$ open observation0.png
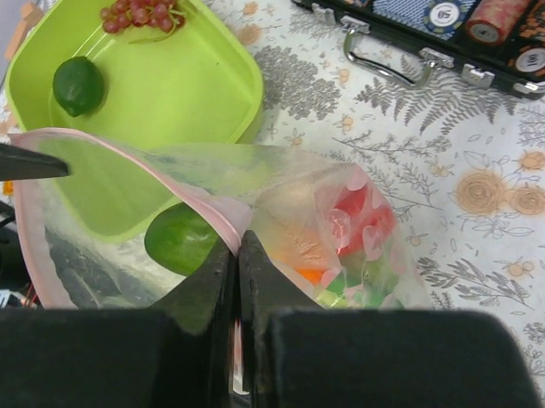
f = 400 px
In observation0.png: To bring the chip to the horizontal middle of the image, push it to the left.
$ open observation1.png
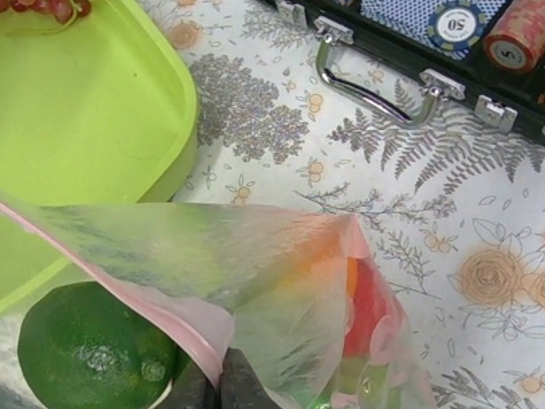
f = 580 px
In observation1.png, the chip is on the right.
